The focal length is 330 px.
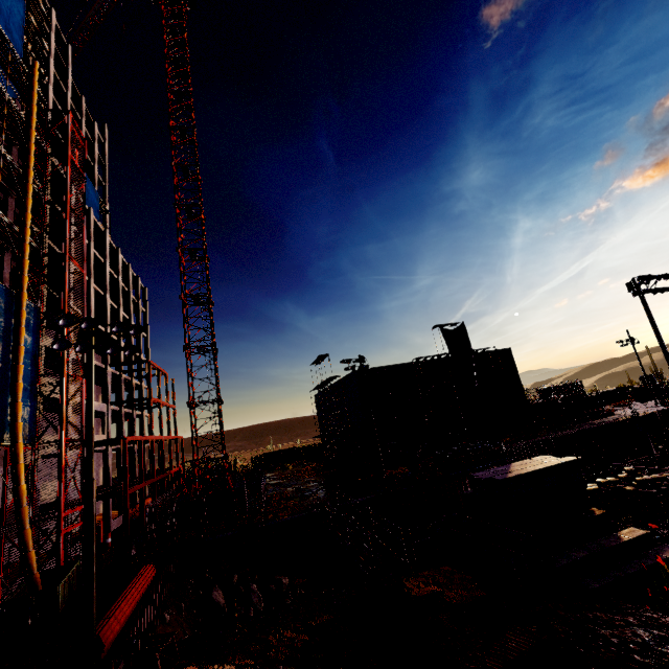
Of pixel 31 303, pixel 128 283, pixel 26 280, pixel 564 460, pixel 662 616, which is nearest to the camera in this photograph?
pixel 662 616

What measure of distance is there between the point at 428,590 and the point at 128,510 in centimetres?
2351

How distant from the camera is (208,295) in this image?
3183cm

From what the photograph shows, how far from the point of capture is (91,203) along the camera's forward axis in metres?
40.9

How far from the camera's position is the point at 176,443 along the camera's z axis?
4481cm

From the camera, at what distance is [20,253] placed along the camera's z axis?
61.1ft

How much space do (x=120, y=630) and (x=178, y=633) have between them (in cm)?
548

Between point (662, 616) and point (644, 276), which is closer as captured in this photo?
point (662, 616)

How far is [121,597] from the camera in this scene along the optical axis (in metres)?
14.2

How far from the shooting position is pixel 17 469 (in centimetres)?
1597

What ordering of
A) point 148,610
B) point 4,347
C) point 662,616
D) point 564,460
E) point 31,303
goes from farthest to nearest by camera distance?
1. point 31,303
2. point 4,347
3. point 148,610
4. point 564,460
5. point 662,616

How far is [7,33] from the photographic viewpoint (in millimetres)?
27453

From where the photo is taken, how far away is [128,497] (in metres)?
25.3

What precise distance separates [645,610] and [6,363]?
26.9 metres

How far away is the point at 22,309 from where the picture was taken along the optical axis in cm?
1795

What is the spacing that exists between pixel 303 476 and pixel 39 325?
32.4 m

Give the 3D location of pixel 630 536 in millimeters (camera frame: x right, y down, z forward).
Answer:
(9994, 6822, 11281)

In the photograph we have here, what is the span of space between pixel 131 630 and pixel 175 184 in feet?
116

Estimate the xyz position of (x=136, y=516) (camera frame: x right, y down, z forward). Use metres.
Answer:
(-20.73, 19.09, 35.00)

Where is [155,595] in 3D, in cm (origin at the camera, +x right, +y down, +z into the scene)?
(-902, 1312, 1683)

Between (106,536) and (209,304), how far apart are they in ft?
62.9

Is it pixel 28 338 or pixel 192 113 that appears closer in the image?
pixel 28 338

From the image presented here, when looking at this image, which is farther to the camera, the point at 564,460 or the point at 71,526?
the point at 71,526
